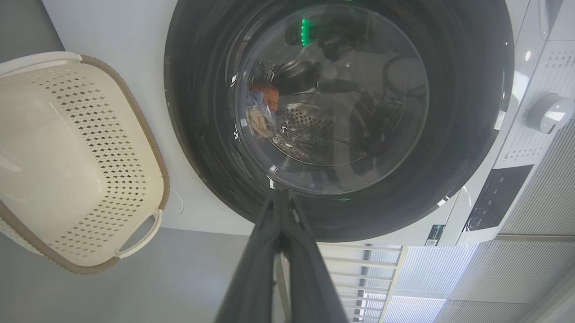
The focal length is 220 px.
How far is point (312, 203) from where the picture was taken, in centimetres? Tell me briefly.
About 40.2 centimetres from the camera.
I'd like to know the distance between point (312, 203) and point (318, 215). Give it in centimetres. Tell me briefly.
Around 2.4 centimetres.
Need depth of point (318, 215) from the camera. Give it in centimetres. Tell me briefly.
Roughly 40.1 centimetres.
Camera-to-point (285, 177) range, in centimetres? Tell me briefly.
The camera is 41.3 centimetres from point (285, 177).
